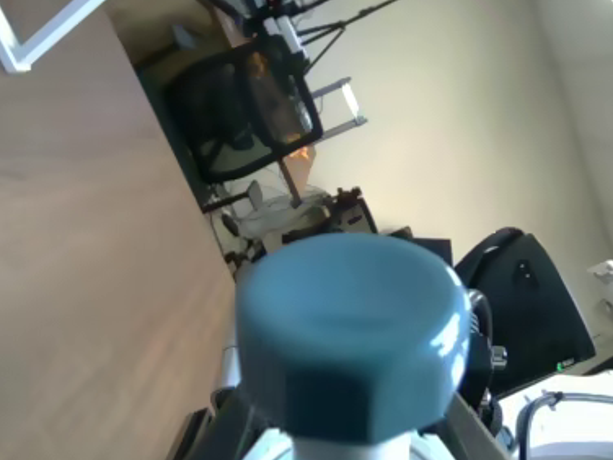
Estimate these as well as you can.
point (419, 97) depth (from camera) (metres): 3.8
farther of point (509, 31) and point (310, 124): point (509, 31)
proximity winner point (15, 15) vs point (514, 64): point (15, 15)
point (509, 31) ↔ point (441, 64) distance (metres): 0.5
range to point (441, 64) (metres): 3.7
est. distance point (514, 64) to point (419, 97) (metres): 0.7
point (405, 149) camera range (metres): 3.8
